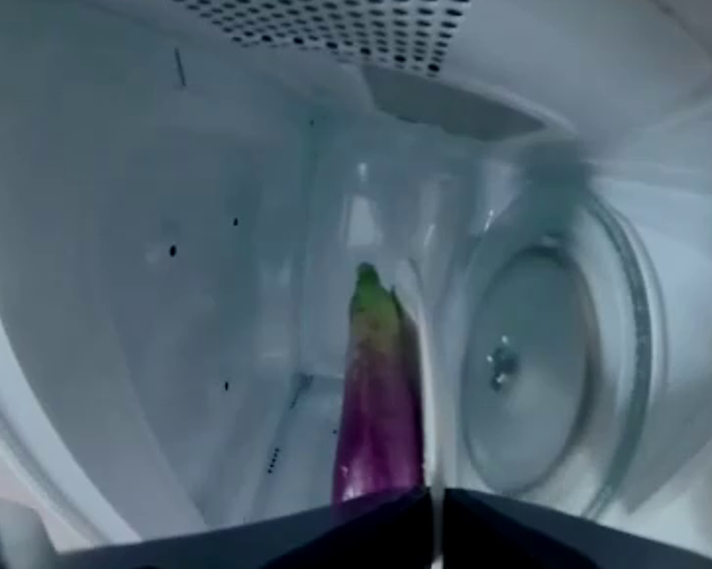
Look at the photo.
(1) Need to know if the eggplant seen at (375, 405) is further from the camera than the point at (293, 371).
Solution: No
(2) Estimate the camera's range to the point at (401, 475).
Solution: 4.1 inches
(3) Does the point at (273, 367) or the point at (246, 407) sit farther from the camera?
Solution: The point at (273, 367)
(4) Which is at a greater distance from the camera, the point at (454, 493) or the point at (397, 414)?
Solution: The point at (397, 414)
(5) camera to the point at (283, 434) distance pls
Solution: 10.8 inches
